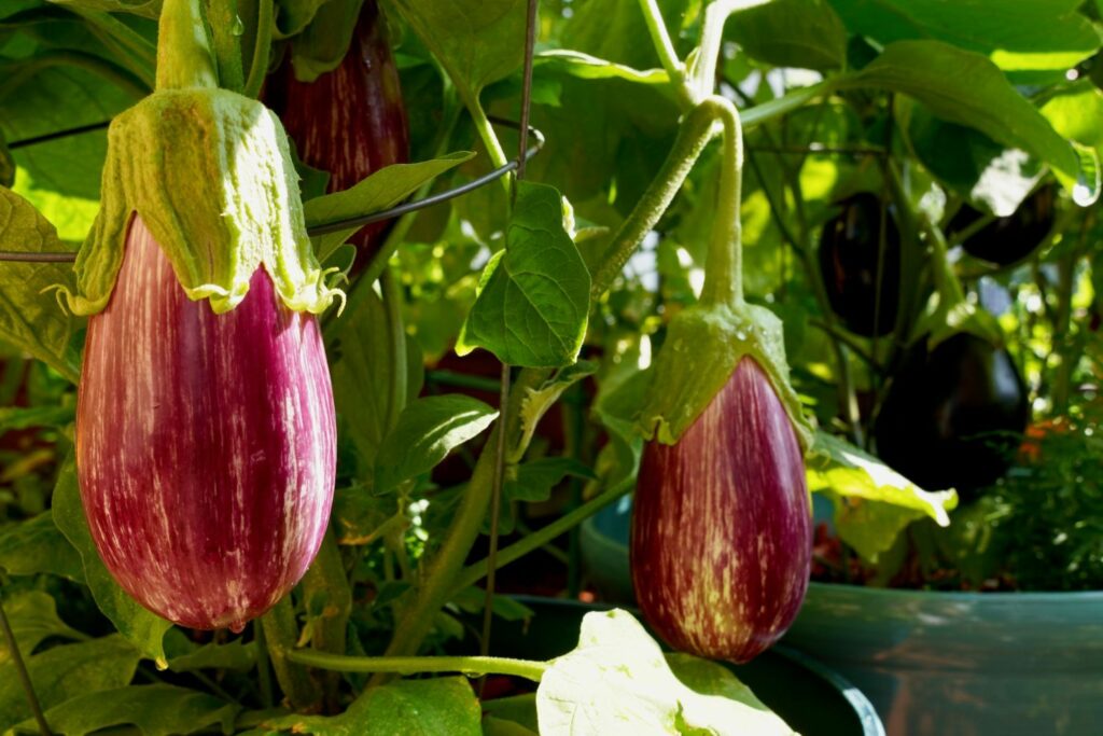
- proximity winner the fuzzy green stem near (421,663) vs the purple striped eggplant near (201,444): The purple striped eggplant
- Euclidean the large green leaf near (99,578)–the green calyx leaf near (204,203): 169 mm
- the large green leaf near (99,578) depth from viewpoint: 615 mm
